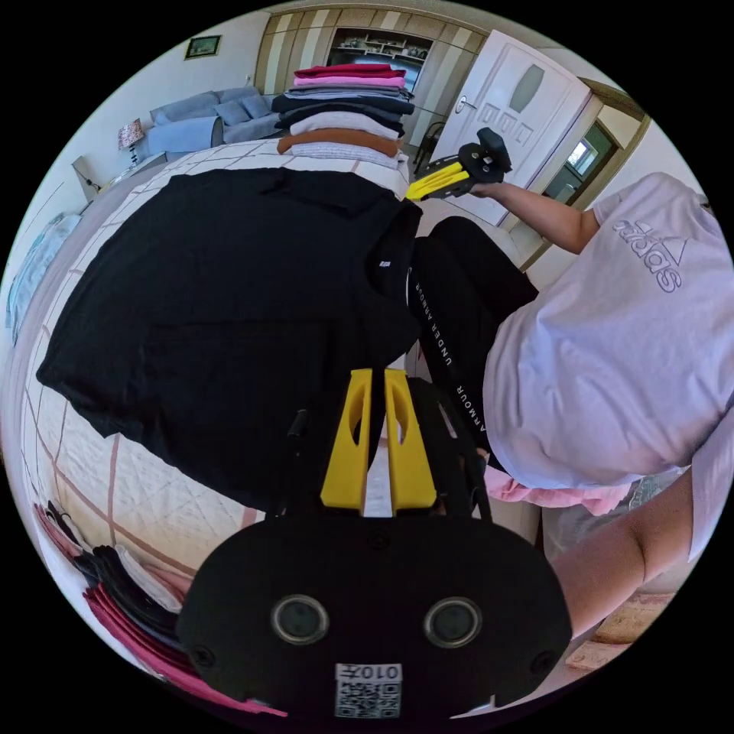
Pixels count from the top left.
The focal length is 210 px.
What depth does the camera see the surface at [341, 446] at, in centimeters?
Around 7.8 cm.
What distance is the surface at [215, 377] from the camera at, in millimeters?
Around 192 mm.
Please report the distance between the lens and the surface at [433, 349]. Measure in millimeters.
Around 436 mm.
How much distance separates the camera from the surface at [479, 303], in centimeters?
Around 39.7 cm.
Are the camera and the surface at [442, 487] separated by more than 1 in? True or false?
True.
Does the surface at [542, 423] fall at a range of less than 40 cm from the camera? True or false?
True.
